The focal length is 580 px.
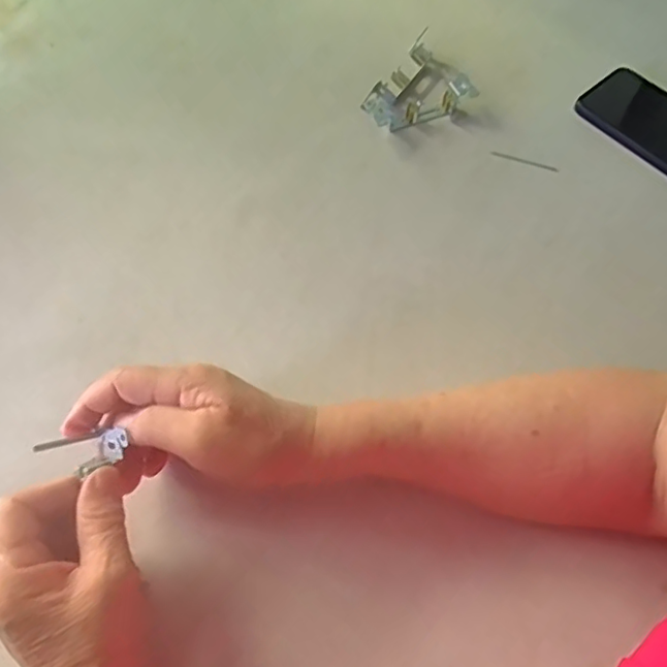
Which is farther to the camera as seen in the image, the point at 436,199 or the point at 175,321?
the point at 436,199

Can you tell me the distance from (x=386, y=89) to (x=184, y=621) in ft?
1.580

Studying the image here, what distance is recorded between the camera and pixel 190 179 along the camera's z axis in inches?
20.38

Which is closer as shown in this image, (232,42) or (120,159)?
(120,159)

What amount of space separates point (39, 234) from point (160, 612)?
0.318 m

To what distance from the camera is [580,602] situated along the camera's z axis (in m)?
0.366

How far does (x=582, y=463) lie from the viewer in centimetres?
34.5

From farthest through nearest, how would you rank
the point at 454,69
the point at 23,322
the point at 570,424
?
the point at 454,69 > the point at 23,322 > the point at 570,424

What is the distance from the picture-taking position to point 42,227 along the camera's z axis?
1.618ft

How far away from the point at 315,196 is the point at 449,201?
11.9cm

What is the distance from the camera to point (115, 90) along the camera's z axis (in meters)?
0.569

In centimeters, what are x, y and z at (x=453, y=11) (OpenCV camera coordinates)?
(13.2, -35.4, 64.4)

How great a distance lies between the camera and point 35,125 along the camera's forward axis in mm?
552

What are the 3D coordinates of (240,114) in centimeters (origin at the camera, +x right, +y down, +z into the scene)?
(-9.0, -21.1, 56.3)

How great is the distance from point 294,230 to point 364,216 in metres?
0.063

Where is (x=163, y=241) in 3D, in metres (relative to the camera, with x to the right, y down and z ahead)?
(-0.142, -0.077, 0.489)

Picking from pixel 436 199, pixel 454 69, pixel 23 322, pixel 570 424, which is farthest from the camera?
pixel 454 69

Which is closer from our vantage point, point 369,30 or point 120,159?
point 120,159

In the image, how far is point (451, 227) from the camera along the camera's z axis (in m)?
0.508

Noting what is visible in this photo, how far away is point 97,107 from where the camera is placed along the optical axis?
55.8cm

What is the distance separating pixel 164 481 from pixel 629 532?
30.5 centimetres

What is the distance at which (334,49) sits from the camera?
62.2 centimetres
